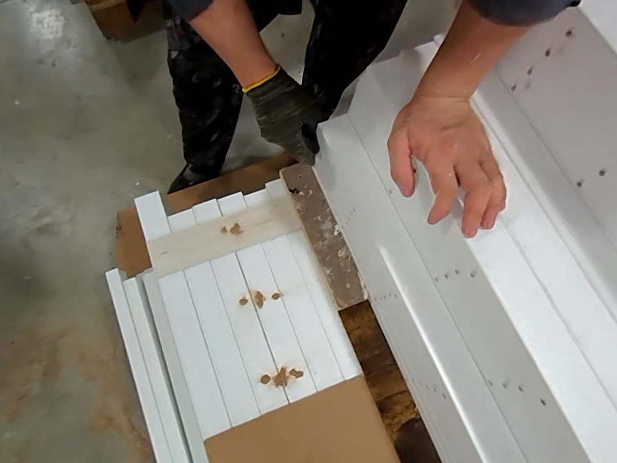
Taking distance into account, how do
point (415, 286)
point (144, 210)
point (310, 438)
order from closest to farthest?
point (415, 286), point (310, 438), point (144, 210)

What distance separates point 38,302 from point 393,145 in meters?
1.015

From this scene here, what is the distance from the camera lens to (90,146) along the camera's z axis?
1053 mm

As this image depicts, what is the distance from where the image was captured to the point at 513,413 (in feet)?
1.341

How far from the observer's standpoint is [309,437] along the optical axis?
0.526m

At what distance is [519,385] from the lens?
381mm

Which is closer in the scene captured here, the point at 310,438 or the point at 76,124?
the point at 310,438

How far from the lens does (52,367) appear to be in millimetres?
837

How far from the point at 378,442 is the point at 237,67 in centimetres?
55.9

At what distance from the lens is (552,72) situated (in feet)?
1.266

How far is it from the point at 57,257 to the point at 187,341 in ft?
2.072

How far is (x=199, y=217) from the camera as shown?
612 millimetres

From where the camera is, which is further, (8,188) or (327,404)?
(8,188)

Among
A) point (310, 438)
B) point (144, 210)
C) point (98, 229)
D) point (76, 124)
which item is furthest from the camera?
point (76, 124)

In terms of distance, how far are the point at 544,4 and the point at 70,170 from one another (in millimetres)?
1179

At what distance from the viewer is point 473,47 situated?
1.066 ft

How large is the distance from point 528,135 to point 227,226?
44.2 centimetres

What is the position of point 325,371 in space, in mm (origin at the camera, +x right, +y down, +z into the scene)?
(24, 221, 560)

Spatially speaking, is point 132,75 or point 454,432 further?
point 132,75

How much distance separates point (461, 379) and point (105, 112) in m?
1.215

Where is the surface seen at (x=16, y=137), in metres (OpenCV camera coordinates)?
(-0.932, -0.298, 1.023)

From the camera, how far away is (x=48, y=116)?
3.480 ft

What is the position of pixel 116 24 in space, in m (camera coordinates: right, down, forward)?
(-0.649, -0.692, 1.115)
